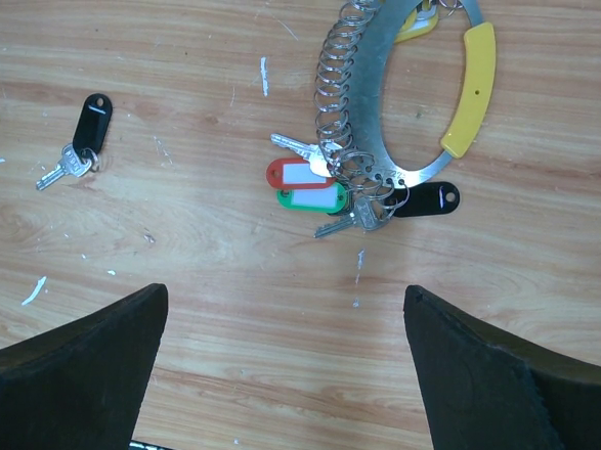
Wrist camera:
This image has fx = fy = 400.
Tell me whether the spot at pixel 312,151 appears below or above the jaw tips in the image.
above
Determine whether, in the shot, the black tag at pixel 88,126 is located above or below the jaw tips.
above
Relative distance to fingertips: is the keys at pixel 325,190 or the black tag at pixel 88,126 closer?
the keys
